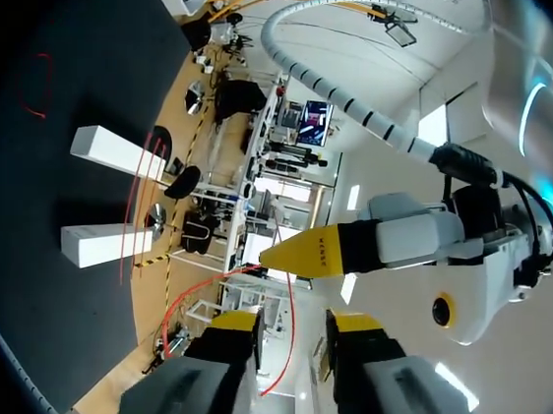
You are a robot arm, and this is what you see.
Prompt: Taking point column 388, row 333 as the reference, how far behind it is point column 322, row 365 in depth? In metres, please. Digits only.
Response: 1.47

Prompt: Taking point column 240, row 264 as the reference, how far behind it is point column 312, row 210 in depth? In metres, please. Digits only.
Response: 3.96

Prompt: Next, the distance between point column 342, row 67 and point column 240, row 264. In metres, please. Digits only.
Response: 2.94

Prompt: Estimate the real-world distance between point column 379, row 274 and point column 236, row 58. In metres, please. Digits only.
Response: 3.64

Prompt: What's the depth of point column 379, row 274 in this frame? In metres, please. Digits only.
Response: 2.52

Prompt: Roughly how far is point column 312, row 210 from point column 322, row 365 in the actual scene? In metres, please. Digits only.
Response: 4.28

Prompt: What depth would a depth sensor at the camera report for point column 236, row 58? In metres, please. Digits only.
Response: 2.32

